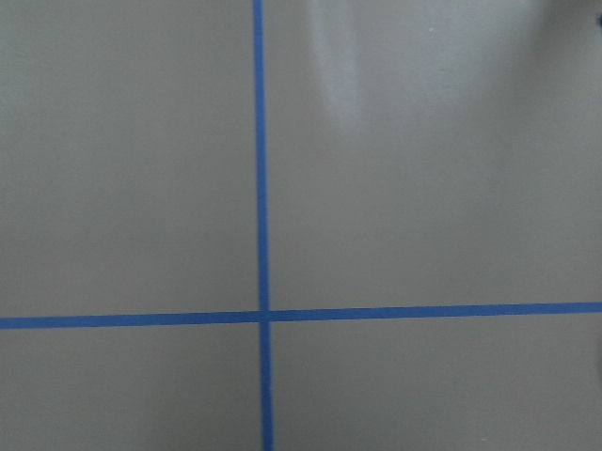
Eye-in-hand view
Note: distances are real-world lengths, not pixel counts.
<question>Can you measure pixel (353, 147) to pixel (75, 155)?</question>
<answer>274 mm</answer>
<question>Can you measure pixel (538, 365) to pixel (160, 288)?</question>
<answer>355 mm</answer>
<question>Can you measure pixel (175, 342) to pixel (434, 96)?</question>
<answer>354 mm</answer>
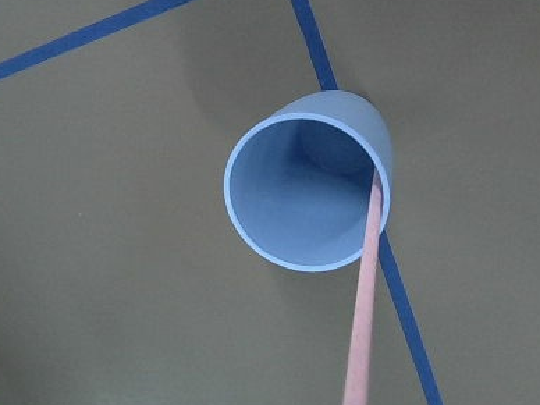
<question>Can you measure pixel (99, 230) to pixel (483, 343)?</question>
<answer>279 mm</answer>
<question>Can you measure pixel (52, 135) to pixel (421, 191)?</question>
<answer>257 mm</answer>
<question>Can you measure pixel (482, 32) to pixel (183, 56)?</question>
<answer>179 mm</answer>
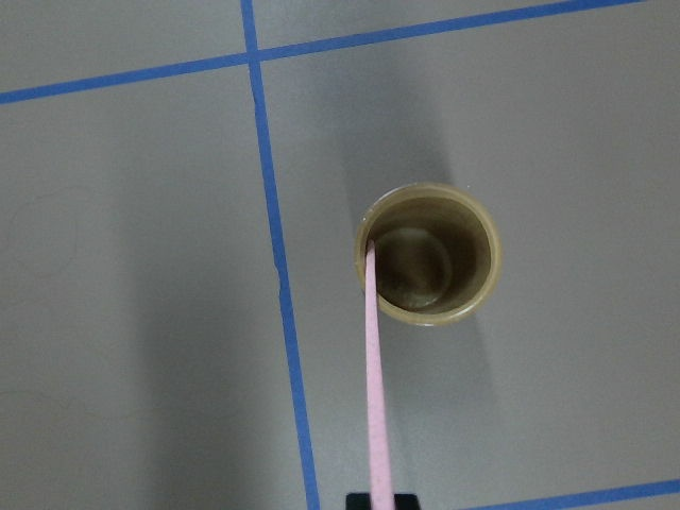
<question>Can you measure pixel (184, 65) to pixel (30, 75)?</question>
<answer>137 mm</answer>
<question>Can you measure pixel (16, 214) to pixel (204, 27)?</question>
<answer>227 mm</answer>
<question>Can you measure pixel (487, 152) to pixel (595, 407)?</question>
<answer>220 mm</answer>
